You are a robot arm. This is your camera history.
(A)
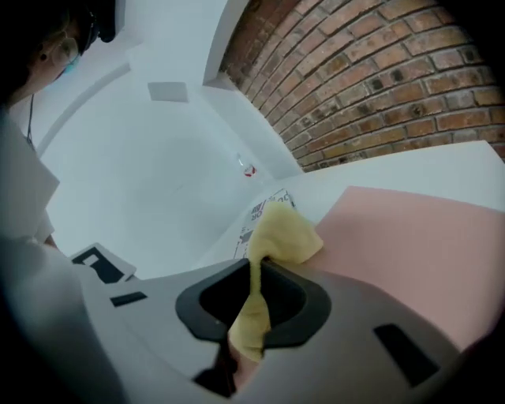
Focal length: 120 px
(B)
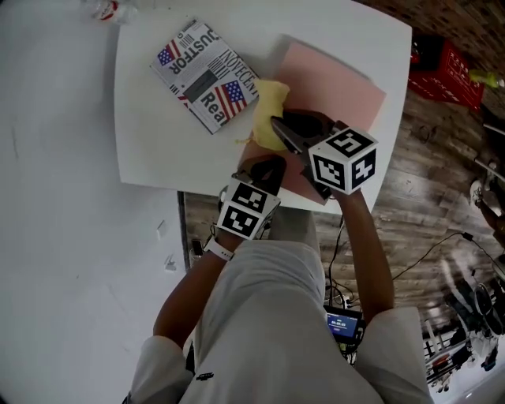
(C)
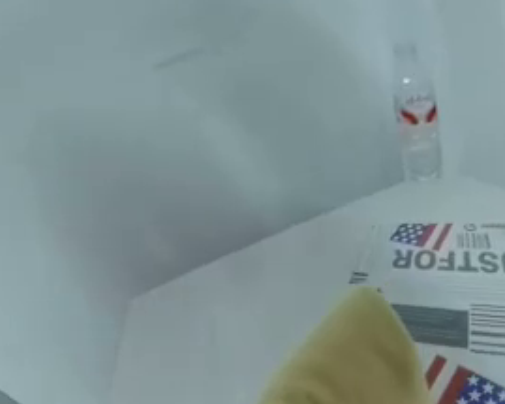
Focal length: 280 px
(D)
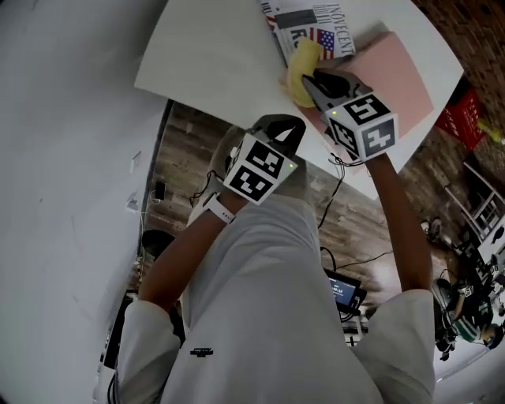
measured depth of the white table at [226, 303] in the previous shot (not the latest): 13 inches
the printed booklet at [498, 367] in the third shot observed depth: 5 inches
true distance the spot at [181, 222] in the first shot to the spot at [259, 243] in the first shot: 22 inches
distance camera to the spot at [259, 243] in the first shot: 4 inches
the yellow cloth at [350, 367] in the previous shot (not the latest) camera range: 4 inches
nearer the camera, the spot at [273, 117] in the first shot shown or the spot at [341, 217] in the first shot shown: the spot at [341, 217] in the first shot shown
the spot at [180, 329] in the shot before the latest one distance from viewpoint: 12 inches
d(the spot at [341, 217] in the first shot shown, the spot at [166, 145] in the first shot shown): 30 inches
